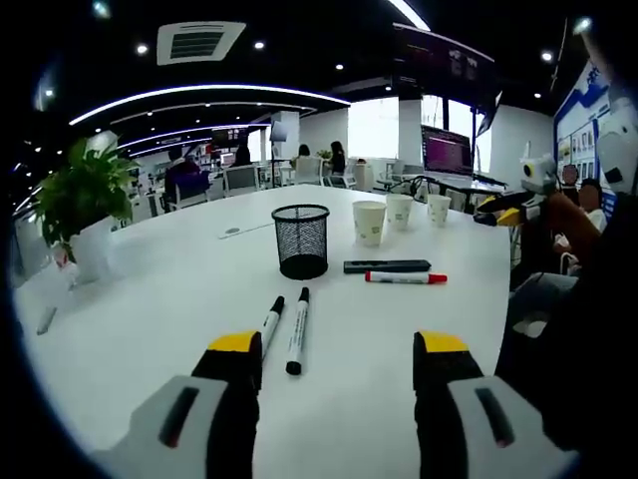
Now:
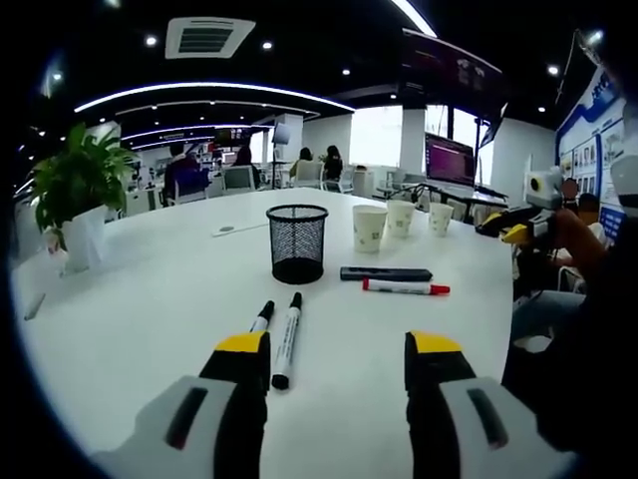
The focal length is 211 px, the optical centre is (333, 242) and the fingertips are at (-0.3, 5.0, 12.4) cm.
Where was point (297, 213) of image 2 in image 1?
[300, 213]
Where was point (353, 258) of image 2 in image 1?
[355, 252]
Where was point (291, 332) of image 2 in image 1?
[301, 323]
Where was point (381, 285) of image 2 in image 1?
[382, 277]
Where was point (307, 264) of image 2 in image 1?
[312, 260]
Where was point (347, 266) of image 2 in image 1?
[350, 261]
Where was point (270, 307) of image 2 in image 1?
[281, 302]
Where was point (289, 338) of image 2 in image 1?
[300, 328]
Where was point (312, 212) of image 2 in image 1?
[314, 211]
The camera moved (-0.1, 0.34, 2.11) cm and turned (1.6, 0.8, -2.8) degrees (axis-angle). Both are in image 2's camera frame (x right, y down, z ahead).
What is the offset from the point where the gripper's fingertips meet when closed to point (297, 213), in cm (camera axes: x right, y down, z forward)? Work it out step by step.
In image 1: (300, 213)
Lens distortion: small
With the camera's turn undone = (300, 213) rotated by (-1.6, -0.8, 2.8) degrees = (298, 217)
Shift in y = 217 − 213 = 4 px, too small to triangulate
Estimated depth ≈ 33.7 cm
Right of the camera ≈ -5.8 cm
Down from the camera ≈ -4.8 cm
From the fingertips = (right, down, depth) − fingertips = (-5.8, -4.8, 33.7) − (-0.3, 5.0, 12.4) = (-5.5, -9.8, 21.3) cm
Would closing now pinch that exact spot? no
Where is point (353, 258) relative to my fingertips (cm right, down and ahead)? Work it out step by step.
In image 1: (355, 252)
Lens distortion: small
With the camera's turn undone = (355, 252) rotated by (-1.6, -0.8, 2.8) degrees = (351, 259)
Shift in x = 351 − 353 = -2 px, too small to triangulate
Estimated depth ≈ 38.7 cm
Right of the camera = (x − centre x) × depth ÷ focal length = (353 − 333) × 38.7 ÷ 211 = 3.7 cm
Down from the camera = (y − centre y) × depth ÷ focal length = (258 − 242) × 38.7 ÷ 211 = 2.9 cm
From the fingertips = (right, down, depth) − fingertips = (3.7, 2.9, 38.7) − (-0.3, 5.0, 12.4) = (4.0, -2.1, 26.3) cm
Would closing now pinch that exact spot? no
